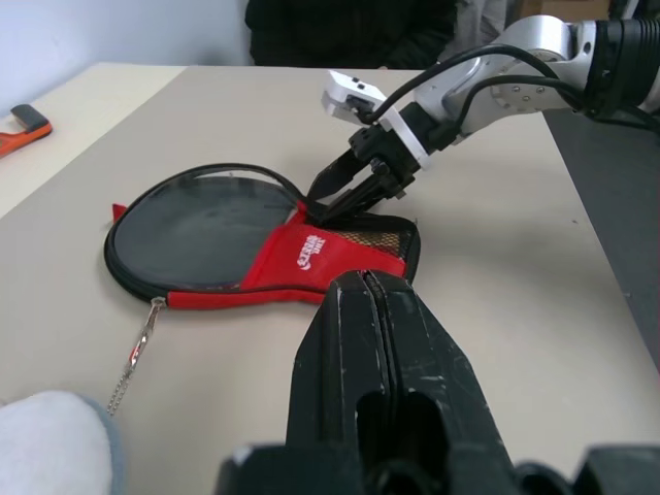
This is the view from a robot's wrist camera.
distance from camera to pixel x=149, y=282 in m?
0.330m
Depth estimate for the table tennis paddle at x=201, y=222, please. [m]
0.389m
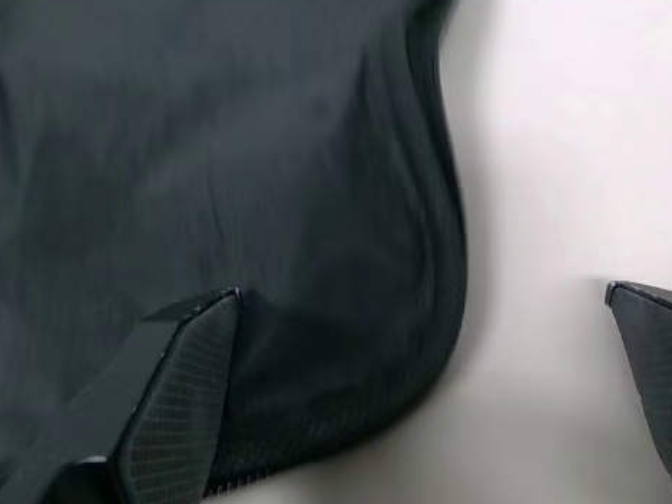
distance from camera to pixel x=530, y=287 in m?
0.107m
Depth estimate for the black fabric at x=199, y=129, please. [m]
0.134m
